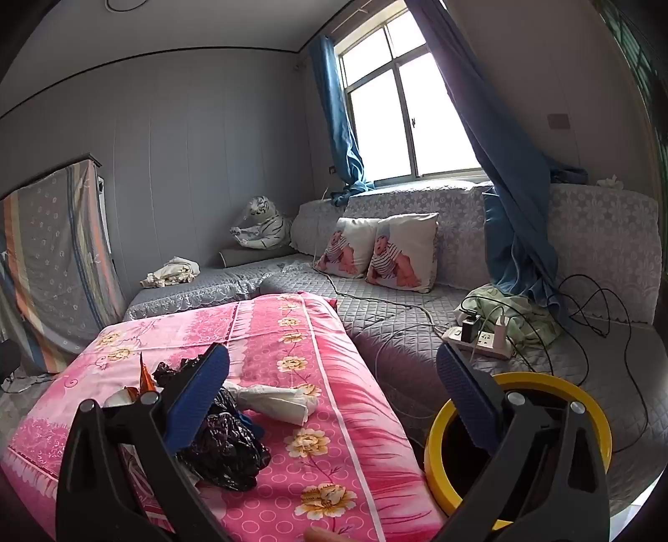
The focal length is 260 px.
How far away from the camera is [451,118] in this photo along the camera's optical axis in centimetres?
143.3

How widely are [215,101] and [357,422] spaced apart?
9.642 ft

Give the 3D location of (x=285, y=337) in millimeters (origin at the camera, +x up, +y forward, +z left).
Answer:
(-130, 487, 94)

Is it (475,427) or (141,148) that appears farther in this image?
(141,148)

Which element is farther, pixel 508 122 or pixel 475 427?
pixel 508 122

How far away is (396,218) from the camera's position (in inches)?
49.50

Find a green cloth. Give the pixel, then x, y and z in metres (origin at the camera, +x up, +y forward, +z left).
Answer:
(509, 309), at (-0.107, 0.593, -0.494)

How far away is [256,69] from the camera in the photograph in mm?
2192

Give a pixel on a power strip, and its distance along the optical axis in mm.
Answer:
(480, 340), 561 mm

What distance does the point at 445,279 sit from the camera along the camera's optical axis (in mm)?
1133

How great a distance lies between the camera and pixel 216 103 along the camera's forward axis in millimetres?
2063

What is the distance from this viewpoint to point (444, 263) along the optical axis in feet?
3.730

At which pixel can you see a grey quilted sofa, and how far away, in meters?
[418, 317], 0.813 meters

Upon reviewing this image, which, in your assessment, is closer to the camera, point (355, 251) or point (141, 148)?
point (355, 251)

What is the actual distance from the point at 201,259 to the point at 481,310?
2.360m

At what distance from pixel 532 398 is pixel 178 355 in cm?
66.5

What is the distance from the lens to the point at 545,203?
681 mm

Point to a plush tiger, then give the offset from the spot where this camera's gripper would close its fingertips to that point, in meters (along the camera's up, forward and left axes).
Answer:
(263, 229), offset (0.425, 2.214, 0.662)

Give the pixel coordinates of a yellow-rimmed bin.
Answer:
[456,458]

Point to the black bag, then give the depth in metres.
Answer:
(226, 450), 0.178 metres

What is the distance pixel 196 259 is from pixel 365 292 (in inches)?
72.39

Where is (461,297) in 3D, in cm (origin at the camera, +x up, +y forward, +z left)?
(-10.6, 95.8, -52.4)

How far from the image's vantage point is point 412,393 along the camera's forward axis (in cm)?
59.3
